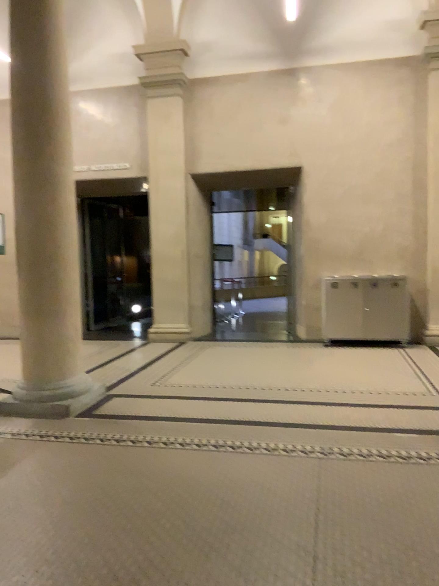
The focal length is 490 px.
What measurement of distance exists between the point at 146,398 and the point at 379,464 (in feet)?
7.58

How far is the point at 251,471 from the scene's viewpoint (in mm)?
3041

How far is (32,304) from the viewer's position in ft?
14.3

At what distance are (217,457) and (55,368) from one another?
1861mm

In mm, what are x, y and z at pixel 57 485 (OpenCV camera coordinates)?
(-960, 1181, 2900)

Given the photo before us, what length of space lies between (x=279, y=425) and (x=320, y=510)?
51.9 inches

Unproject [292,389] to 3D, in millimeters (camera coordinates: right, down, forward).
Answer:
(729, 1008, 4793)

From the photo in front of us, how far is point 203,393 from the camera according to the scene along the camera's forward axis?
4777 mm

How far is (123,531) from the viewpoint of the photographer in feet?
7.89

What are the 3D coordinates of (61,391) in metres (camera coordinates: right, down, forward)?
(-1.43, 0.96, 4.45)

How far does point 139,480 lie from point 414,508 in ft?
5.09

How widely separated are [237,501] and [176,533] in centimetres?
43

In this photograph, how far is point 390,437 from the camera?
355 cm

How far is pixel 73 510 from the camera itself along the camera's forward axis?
8.54 feet

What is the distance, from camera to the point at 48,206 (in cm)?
427

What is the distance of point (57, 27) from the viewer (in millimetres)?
4234

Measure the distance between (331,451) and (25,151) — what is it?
3.53 metres

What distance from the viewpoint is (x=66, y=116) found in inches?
169
